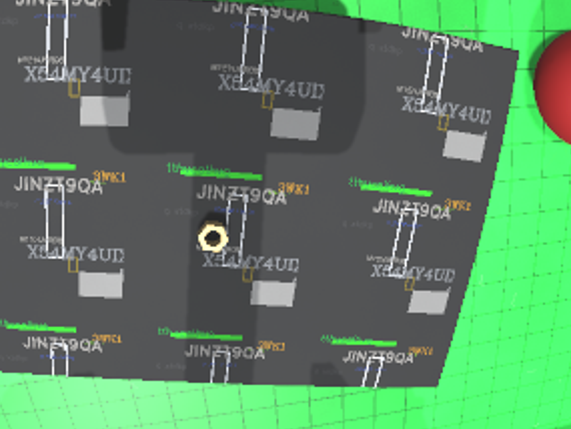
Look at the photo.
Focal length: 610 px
Estimate the distance from the camera to the nut located at (213, 243).
22.1 centimeters.
Estimate the distance from the camera to the box located at (171, 137).
20.8 centimeters.
Estimate the distance from the camera to the surface at (253, 167).
21.6 centimeters.
Estimate the distance from the camera to the surface at (397, 349).
25.2 centimeters.
Estimate the distance from the camera to the surface at (407, 331).
25.0 centimeters.
Estimate the distance from the camera to the surface at (519, 259).
31.1 centimeters.
